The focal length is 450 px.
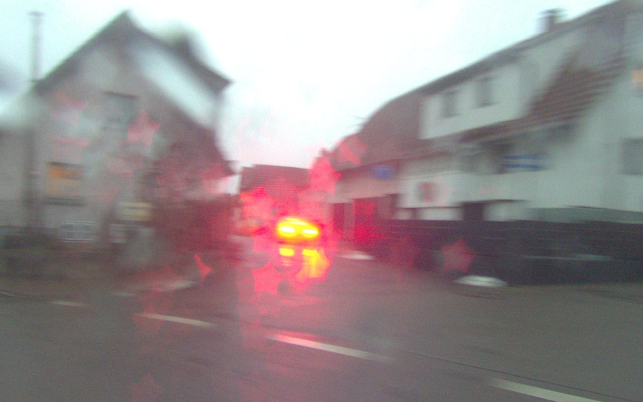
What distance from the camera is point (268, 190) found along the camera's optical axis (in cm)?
4550

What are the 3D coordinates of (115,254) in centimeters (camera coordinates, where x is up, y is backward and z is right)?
(-138, -1169, -545)

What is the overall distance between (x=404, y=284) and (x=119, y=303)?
24.4ft

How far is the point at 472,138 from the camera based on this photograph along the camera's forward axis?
1575cm

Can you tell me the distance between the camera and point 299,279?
11.3 m

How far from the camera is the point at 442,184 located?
16.3 metres

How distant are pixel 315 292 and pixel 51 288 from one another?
21.9 ft

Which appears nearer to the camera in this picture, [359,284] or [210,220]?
[359,284]

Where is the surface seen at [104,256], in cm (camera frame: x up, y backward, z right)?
(-140, -1152, -568)

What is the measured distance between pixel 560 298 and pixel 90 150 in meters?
15.1

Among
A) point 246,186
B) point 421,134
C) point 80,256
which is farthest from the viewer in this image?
point 246,186

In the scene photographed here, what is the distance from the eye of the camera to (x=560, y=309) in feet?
26.5

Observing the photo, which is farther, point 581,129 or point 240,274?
point 581,129

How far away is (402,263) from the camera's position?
1397 cm

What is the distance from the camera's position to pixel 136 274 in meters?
12.0

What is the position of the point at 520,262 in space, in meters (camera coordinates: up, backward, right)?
(-1.34, -10.40, 4.45)

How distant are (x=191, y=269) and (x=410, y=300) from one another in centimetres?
645

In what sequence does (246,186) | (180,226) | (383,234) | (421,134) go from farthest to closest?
(246,186), (421,134), (383,234), (180,226)

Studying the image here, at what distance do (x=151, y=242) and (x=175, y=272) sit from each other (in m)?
1.07

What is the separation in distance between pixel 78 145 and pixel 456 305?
1388cm

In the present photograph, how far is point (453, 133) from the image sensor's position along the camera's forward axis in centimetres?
1839

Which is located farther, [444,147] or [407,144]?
[407,144]

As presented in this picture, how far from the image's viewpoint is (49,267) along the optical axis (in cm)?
1210
